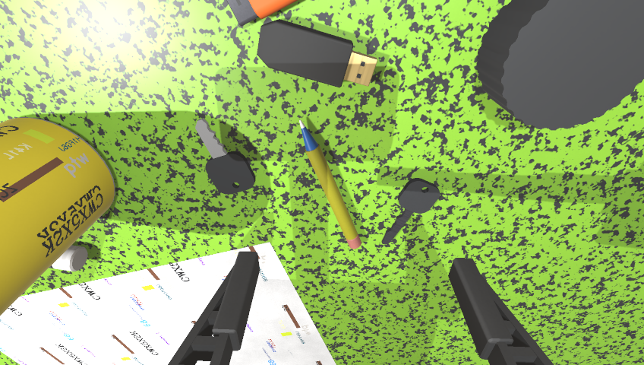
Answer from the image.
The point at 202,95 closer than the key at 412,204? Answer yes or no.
yes
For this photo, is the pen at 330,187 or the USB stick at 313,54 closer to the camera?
The USB stick.
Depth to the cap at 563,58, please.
Approximately 11.6 cm.
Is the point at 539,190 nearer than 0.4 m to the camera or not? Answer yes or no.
yes
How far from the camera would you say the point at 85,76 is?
Maybe 15.4 cm.
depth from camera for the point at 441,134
Maybe 16.1 cm.
